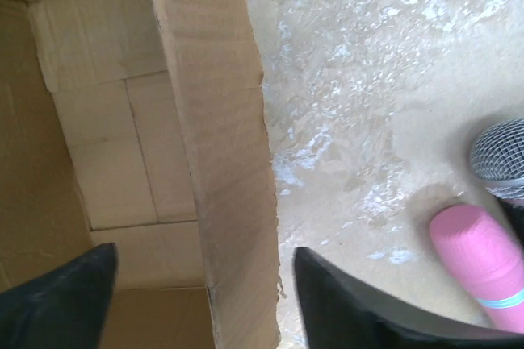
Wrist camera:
Looking at this frame, how far are the fingertips from the silver grille, in inches? Round it.
Answer: 8
What is the depth value of the cardboard box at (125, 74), in inches? Round it.
Answer: 10
How much left-right adjustment before the fingers are lined up with the pink microphone, in inches? Round it. Use signs: + is right.
Answer: +7
Is the gripper lined up with the cardboard box to within 1 in? Write 1 for yes and 0 for no.
Answer: 0
what is distance of the pink microphone to the camera
Report lengths in inches. Round it.
Answer: 9
